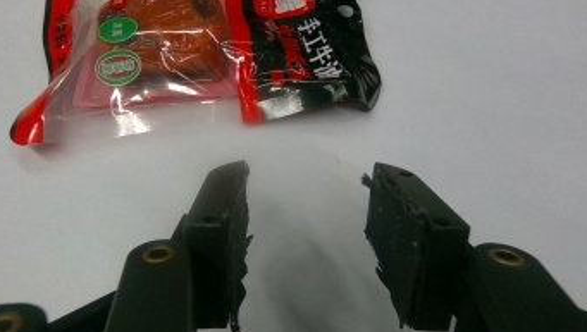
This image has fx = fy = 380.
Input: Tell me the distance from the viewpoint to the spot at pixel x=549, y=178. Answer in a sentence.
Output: The depth at the spot at pixel x=549, y=178 is 14.9 cm.
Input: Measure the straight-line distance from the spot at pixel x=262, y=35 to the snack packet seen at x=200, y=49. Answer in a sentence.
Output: Measured point to point, the spot at pixel x=262, y=35 and the snack packet seen at x=200, y=49 are 3.0 cm apart.
